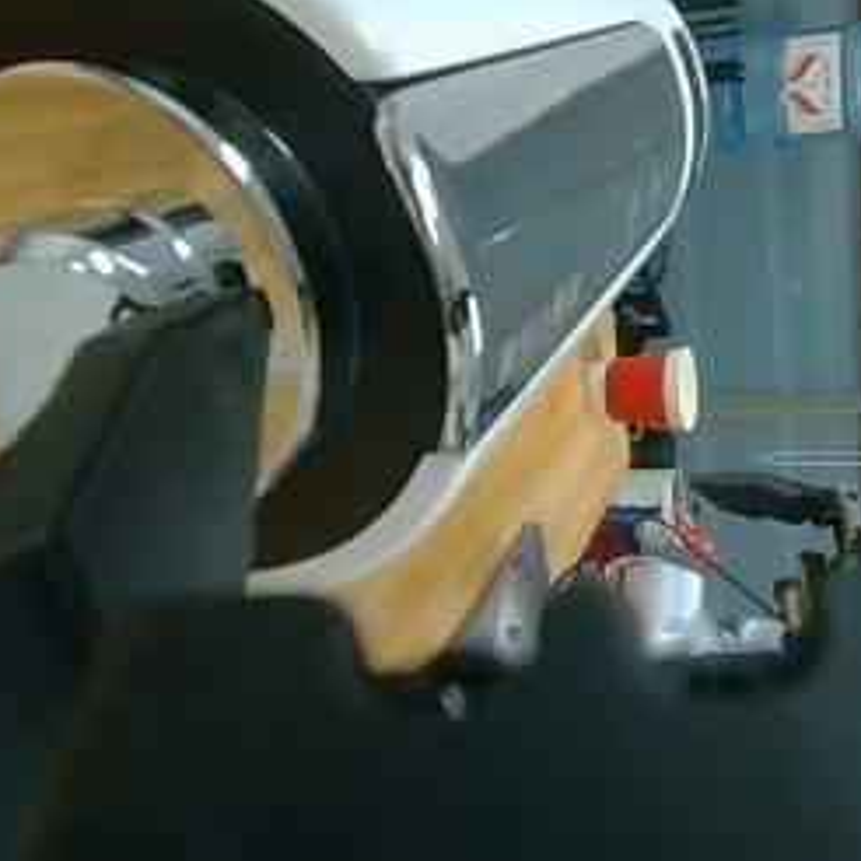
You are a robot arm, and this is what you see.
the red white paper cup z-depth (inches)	37
